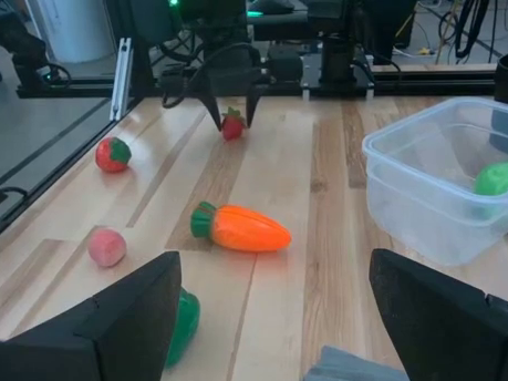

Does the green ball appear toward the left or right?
Right
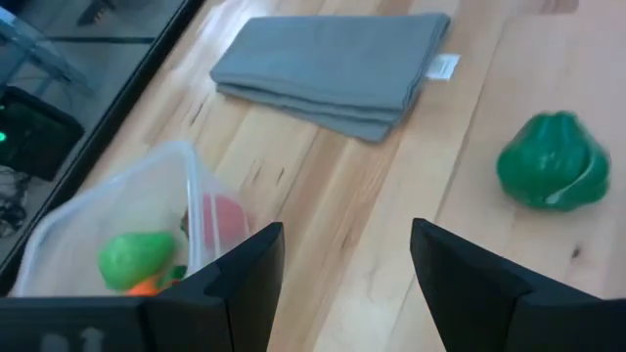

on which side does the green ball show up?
Left
